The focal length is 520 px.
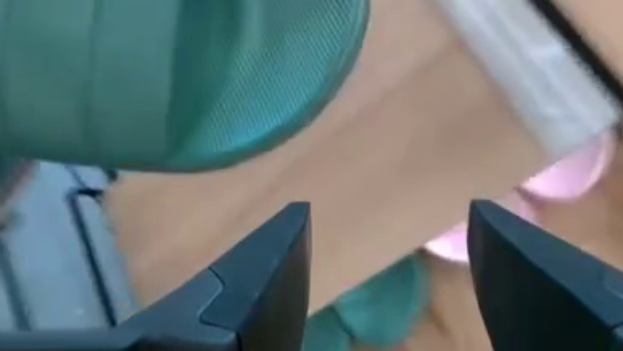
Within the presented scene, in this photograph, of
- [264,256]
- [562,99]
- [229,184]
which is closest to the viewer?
[264,256]

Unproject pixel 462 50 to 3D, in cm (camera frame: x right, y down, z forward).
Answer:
(10.0, -8.2, 33.6)

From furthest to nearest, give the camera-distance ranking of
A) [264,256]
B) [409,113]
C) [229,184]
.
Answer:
[229,184]
[409,113]
[264,256]

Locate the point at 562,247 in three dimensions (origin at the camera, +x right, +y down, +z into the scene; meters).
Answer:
(0.040, 0.011, 0.082)

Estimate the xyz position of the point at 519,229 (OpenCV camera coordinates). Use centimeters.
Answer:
(3.6, 0.9, 8.9)

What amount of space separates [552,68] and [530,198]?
16.9 centimetres

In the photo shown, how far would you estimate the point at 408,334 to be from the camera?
0.50m

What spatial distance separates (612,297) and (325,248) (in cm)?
31.9

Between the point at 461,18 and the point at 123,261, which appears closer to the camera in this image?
the point at 461,18

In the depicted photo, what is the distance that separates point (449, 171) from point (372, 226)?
0.07 meters

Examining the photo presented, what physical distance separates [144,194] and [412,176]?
0.25 metres

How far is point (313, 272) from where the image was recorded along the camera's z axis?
38.6 centimetres

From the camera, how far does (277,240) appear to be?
8.6cm

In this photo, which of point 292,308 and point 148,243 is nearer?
point 292,308

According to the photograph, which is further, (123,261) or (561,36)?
(123,261)

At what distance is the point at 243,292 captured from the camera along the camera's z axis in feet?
0.23

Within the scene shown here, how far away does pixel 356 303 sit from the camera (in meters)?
0.51

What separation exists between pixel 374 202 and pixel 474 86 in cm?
10.3

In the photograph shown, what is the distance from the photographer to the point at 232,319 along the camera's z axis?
6.3cm

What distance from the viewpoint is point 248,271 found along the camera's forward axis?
0.07 metres

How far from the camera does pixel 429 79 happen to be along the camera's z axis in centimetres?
34.7

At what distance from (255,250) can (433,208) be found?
27.5 centimetres

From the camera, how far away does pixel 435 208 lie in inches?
13.45
